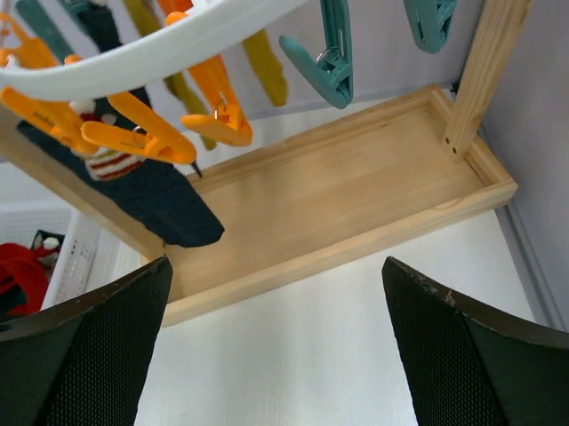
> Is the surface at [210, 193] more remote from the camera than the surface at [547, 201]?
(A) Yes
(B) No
A
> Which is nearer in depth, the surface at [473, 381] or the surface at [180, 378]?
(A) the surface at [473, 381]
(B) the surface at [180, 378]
A
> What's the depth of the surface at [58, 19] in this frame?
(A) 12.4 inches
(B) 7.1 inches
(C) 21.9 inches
C
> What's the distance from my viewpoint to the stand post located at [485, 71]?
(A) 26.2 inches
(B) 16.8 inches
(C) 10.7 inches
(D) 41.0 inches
B
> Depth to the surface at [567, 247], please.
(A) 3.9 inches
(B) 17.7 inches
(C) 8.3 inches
B
